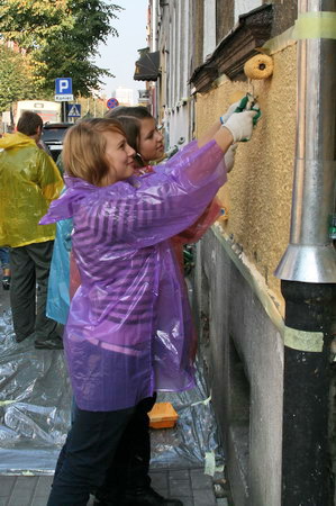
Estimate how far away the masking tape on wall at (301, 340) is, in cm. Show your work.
Endpoints: (283, 336), (323, 344)
Actual span ≈ 10.6 cm
Span in pixels = √((323 - 283)² + (344 - 336)²) = 41 px
Focal length ≈ 700 px
Depth = focal length · actual span / span in pixels = 700 · 10.6 / 41 = 181.0 cm
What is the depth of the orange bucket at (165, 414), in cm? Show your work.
Endpoints: (148, 415), (178, 415)
Actual span ≈ 17.7 cm
Span in pixels = 178 - 148 = 30 px
Depth = focal length · actual span / span in pixels = 700 · 17.7 / 30 = 413.0 cm
